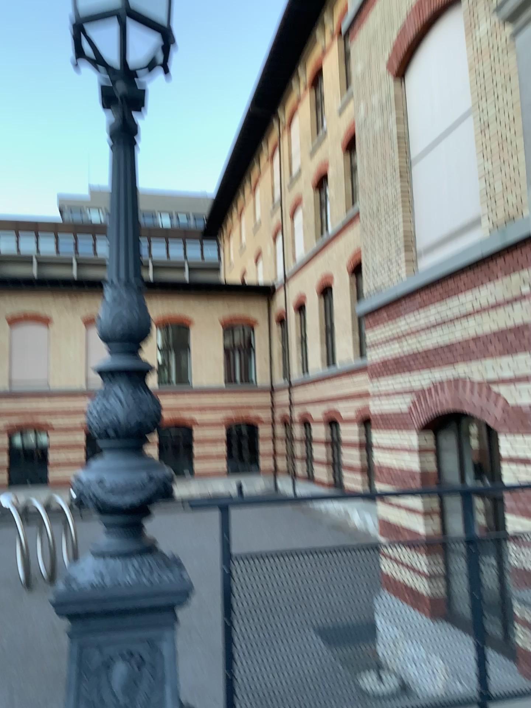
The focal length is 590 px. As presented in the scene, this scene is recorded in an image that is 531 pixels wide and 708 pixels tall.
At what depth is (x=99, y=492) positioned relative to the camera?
6.96 ft

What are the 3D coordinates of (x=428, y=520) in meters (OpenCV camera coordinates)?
(0.72, 0.76, 2.55)

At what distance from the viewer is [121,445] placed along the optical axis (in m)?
2.19

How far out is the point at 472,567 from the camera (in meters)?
2.53

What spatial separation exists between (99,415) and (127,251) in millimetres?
662

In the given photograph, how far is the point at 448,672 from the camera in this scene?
2.43 meters

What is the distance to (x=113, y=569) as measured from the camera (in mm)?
2074

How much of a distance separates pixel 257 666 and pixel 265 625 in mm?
147

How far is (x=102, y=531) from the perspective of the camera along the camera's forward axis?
7.10ft

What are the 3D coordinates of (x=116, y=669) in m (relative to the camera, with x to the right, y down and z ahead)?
(-0.51, 1.10, 2.00)

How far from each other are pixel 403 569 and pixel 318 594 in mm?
403

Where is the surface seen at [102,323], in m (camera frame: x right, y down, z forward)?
(-0.65, -0.09, 2.36)

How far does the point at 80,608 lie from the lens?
199 cm

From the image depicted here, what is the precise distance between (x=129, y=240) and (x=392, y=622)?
1.92 meters

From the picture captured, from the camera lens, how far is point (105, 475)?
2.13m

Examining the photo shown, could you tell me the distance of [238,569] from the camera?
2.33 metres
